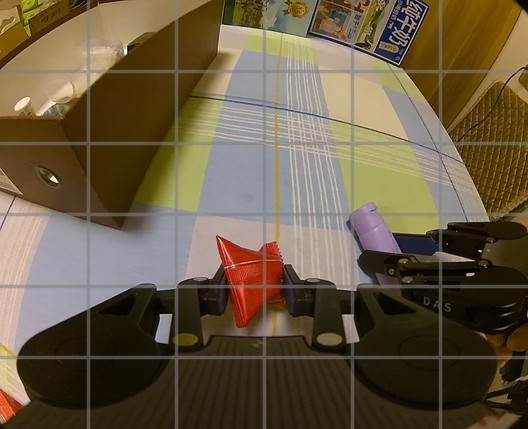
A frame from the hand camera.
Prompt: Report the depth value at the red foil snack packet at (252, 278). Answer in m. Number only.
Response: 0.123

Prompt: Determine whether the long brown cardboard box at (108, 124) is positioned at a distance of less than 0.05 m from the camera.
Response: no

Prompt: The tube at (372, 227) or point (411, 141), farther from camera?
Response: point (411, 141)

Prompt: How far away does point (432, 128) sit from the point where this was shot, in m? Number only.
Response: 0.381

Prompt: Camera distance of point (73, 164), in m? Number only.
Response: 0.111

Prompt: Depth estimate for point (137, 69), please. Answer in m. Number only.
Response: 0.141

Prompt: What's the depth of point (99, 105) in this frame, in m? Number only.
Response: 0.111

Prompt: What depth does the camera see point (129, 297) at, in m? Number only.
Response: 0.079

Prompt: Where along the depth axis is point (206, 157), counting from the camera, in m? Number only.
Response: 0.240

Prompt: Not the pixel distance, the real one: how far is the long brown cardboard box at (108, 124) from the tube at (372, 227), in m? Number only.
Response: 0.215

